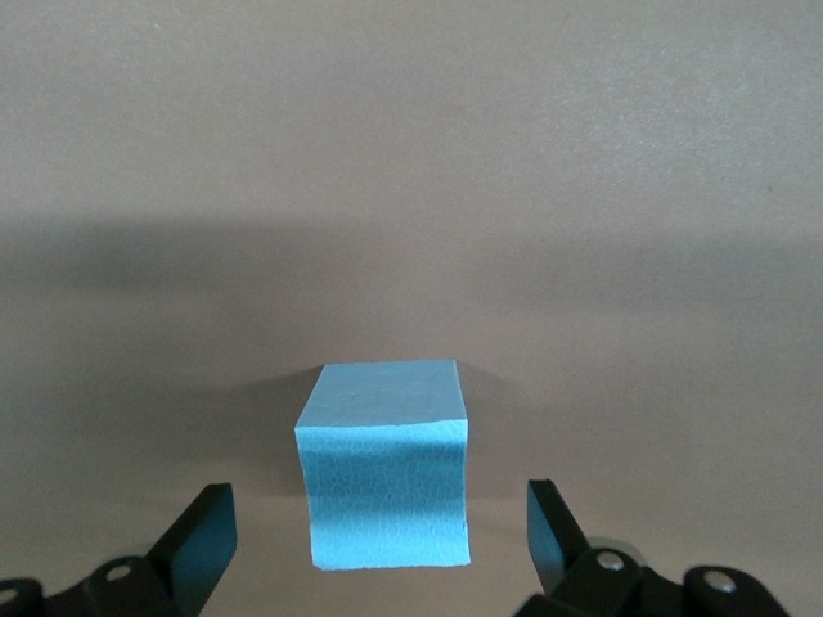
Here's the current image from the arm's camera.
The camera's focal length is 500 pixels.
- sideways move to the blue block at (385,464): 0.1 cm right
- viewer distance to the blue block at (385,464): 16.5 cm
